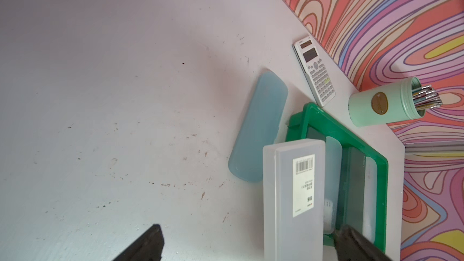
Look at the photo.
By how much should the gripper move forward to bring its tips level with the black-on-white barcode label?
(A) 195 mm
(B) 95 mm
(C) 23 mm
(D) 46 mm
B
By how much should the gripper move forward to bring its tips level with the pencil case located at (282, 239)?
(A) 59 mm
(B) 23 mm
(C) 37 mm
A
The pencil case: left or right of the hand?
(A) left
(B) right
B
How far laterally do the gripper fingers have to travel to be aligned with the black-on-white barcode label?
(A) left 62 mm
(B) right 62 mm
B
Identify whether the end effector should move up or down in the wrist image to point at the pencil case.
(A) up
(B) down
B
